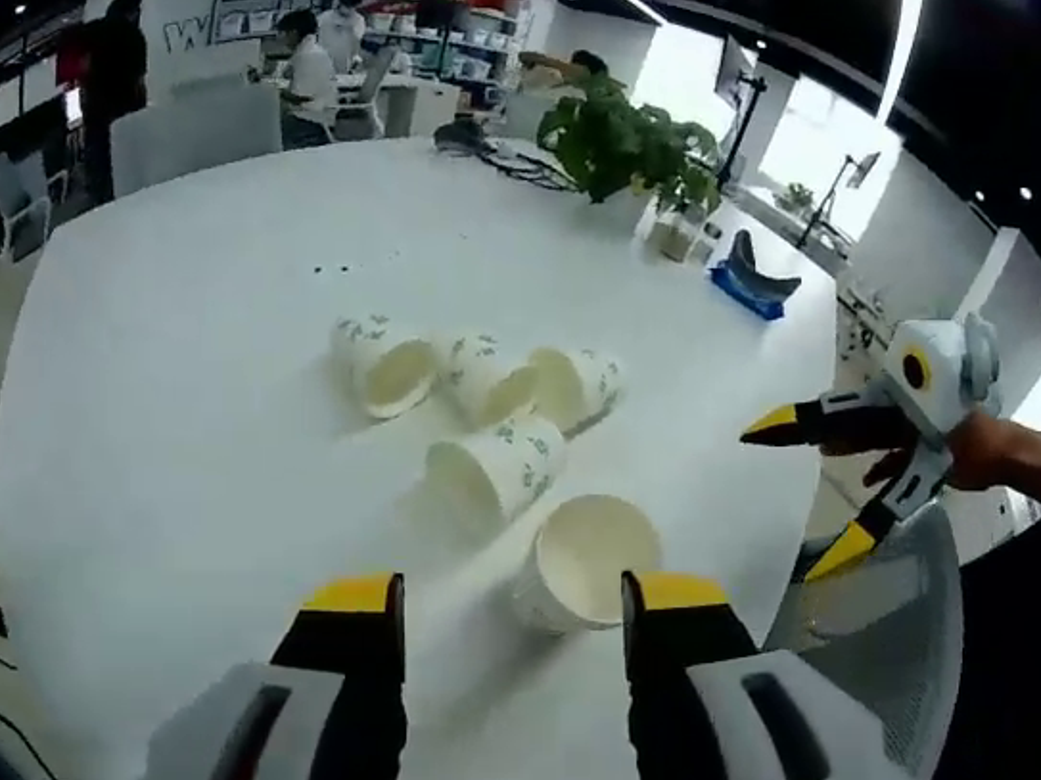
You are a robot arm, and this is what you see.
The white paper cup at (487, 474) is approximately 2 inches in width.
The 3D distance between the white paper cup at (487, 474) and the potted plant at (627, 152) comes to 25 inches.
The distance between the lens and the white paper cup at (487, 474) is 10 inches.
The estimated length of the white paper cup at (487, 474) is 4 inches.
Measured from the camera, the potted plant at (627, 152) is 24 inches away.
